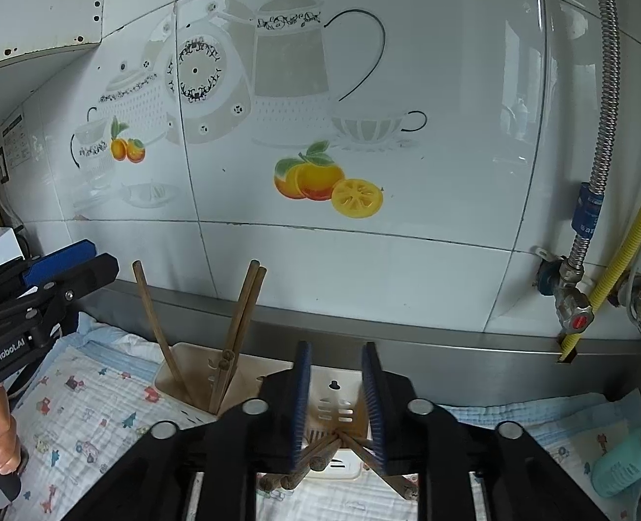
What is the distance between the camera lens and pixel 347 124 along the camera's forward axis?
0.754 ft

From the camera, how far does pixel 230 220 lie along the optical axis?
1.009 ft

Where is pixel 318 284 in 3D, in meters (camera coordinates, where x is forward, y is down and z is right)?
(0.323, 0.025, -0.003)

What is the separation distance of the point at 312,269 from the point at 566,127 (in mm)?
287

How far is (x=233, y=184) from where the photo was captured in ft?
0.93

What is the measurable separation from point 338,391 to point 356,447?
6.0 centimetres

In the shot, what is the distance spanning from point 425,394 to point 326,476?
0.529ft

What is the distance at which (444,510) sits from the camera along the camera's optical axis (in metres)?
0.04

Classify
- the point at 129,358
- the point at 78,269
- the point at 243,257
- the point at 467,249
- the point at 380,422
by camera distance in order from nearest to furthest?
the point at 380,422
the point at 78,269
the point at 467,249
the point at 243,257
the point at 129,358

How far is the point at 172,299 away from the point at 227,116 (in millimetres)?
255

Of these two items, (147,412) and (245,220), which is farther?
(147,412)

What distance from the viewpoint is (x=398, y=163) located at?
0.778ft

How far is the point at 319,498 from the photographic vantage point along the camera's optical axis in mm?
250

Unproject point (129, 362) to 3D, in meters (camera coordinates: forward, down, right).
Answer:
(0.406, 0.163, -0.319)

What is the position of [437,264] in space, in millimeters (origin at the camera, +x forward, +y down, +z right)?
(277, 3, 113)

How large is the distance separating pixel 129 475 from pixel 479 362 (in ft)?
1.11

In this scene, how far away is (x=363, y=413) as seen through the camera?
0.768ft

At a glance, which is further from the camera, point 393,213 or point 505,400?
point 505,400

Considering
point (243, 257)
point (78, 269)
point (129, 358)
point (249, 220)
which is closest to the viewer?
point (78, 269)

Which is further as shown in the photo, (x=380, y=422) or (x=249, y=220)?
(x=249, y=220)

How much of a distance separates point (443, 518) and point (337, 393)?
227 mm

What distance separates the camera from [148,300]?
0.22m

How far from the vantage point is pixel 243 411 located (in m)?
0.08
